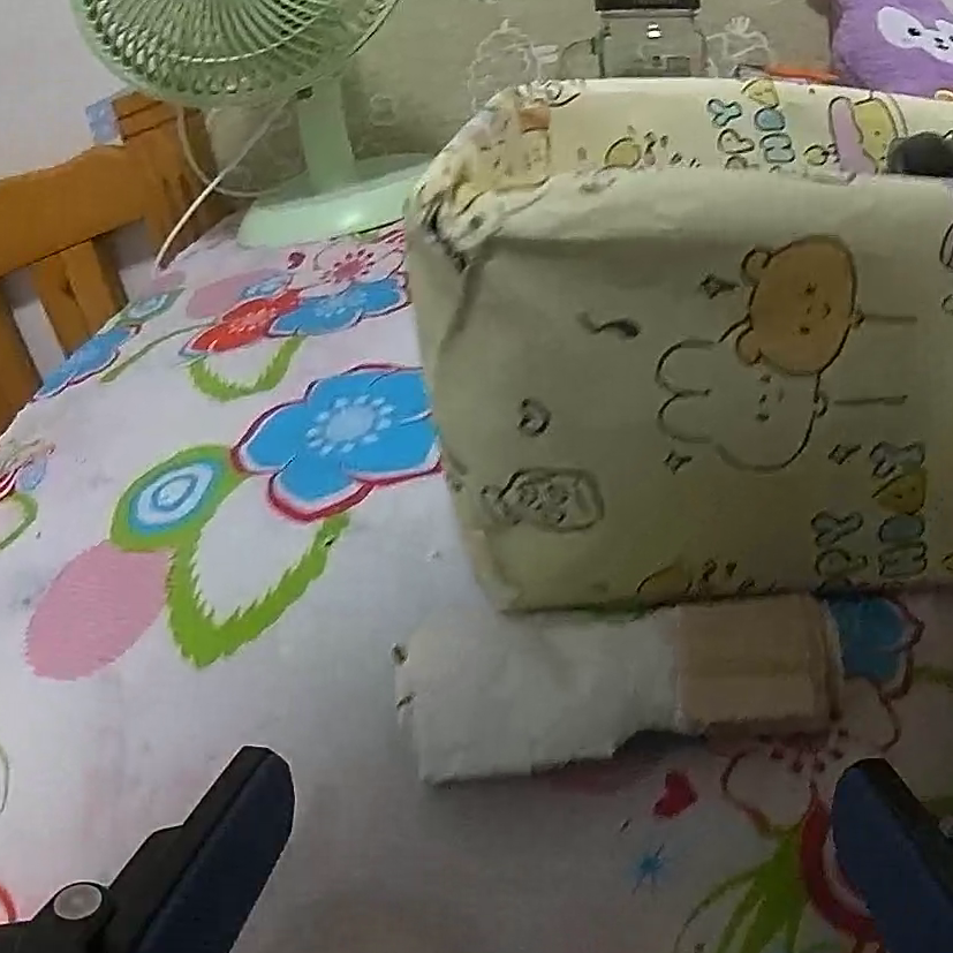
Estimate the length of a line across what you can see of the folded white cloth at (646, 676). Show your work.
True size ≈ 8.7 cm
Opposite edges: (397, 701), (838, 657)
Size in pixels = √((838 - 397)² + (701 - 657)²) = 443 px
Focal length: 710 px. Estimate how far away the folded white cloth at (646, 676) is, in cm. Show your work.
Distance = focal length × true size / size in pixels = 710 × 8.7 / 443 = 13.9 cm
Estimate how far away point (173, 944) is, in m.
0.07
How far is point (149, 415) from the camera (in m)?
0.26
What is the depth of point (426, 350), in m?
0.11
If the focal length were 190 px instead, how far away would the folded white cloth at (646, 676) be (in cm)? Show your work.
Distance = focal length × true size / size in pixels = 190 × 8.7 / 443 = 3.7 cm
